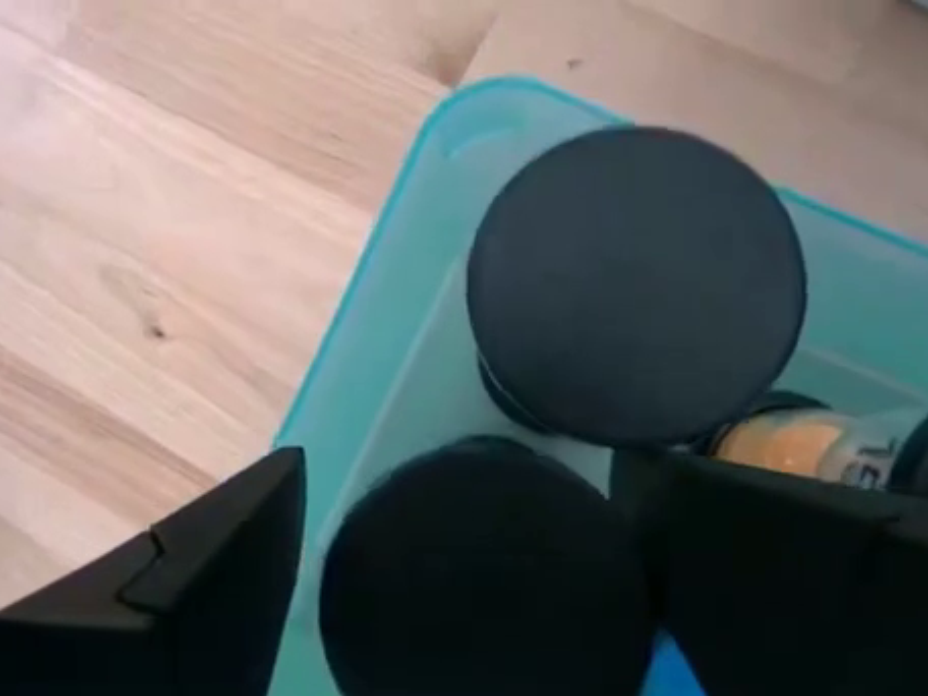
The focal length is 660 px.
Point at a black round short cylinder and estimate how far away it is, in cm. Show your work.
Location: (479, 593)
Endpoints: (322, 585), (648, 585)
Size in pixels = 648 − 322 = 326 px
Real size ≈ 4.2 cm
Distance from the camera = focal length × real size ÷ size in pixels = 660 × 4.2 ÷ 326 = 8.5 cm
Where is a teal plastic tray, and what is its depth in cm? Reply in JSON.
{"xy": [369, 367], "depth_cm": 19.9}
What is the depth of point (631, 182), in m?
0.093
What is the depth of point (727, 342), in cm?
9.0
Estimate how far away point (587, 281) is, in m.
0.093
